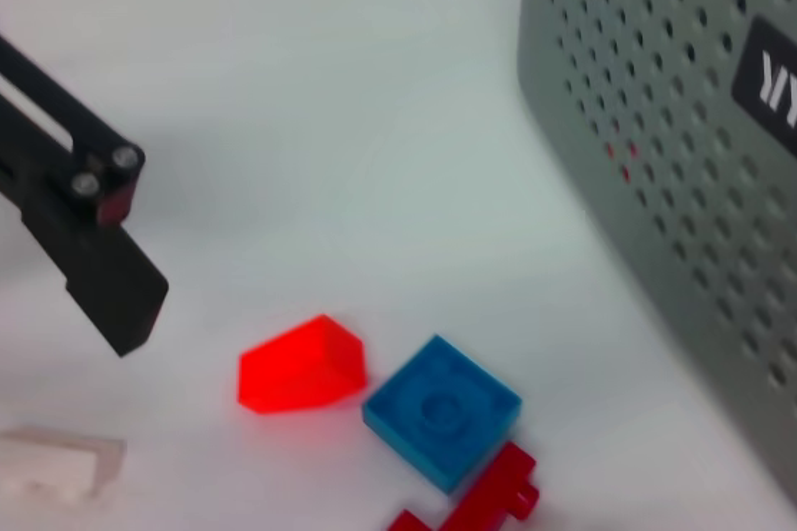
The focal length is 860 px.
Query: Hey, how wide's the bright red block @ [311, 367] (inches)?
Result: approx. 0.9 in
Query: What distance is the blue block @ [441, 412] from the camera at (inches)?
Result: approx. 9.4 in
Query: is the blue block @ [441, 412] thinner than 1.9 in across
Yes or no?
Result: yes
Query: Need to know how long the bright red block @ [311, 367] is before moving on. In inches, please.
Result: approx. 1.5 in
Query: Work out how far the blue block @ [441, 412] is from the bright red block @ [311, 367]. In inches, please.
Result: approx. 1.5 in
